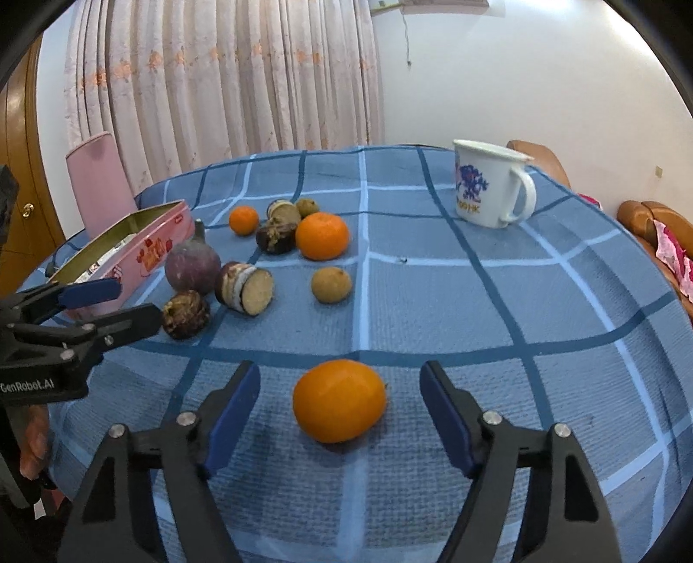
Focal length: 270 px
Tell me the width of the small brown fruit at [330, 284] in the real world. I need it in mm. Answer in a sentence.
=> To fit around the small brown fruit at [330, 284], the fingers should spread 28 mm.
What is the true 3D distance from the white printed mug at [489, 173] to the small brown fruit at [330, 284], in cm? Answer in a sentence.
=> A string stretched from the white printed mug at [489, 173] to the small brown fruit at [330, 284] would measure 22.1 cm.
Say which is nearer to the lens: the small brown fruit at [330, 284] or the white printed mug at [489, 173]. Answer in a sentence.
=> Comparing how far the small brown fruit at [330, 284] and the white printed mug at [489, 173] are from the camera, the nearer is the small brown fruit.
